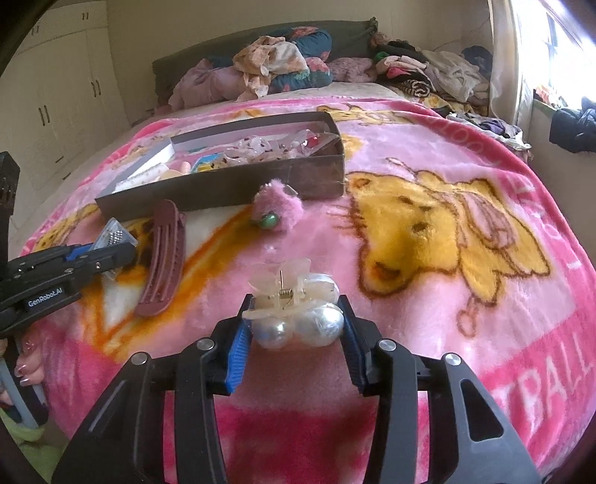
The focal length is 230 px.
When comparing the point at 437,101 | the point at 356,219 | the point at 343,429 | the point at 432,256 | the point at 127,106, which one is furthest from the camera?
the point at 127,106

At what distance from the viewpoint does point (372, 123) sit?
375mm

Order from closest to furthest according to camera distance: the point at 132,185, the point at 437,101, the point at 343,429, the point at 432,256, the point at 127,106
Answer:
the point at 343,429 < the point at 432,256 < the point at 132,185 < the point at 437,101 < the point at 127,106

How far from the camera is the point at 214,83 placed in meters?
1.01

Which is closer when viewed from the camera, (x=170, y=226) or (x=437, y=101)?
(x=170, y=226)

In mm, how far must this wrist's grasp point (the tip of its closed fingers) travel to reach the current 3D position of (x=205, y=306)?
61

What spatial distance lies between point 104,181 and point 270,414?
0.55 m

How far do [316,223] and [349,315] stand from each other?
9.0 cm

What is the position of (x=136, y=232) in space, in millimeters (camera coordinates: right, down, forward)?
(-165, -12, 194)

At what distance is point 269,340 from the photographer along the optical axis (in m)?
0.09

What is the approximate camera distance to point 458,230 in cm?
14.9

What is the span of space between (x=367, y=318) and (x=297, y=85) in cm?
122.2

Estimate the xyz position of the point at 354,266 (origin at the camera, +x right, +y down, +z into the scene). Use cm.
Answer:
(3.7, 1.4, 14.2)

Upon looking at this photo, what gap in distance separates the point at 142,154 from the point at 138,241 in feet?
1.37

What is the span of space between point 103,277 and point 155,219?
0.09 metres

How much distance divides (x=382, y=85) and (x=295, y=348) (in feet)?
5.43

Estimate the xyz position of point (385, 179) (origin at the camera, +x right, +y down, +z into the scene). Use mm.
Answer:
(92, -67, 216)

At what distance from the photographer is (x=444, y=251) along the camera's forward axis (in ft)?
0.42

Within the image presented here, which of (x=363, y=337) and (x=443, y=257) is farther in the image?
(x=443, y=257)

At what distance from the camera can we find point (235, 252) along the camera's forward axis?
16.6 cm

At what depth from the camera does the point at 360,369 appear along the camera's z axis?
0.218 ft

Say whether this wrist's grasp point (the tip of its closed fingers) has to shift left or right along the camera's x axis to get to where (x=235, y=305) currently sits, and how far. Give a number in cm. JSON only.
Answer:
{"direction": "left", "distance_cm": 3.9}

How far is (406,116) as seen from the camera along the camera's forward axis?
404 millimetres

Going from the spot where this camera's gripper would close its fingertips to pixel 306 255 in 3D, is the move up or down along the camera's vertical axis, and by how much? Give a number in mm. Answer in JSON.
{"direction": "up", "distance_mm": 29}

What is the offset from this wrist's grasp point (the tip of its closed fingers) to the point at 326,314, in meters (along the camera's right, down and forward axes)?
(0.012, -0.008, -0.038)

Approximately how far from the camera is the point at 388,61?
1054mm
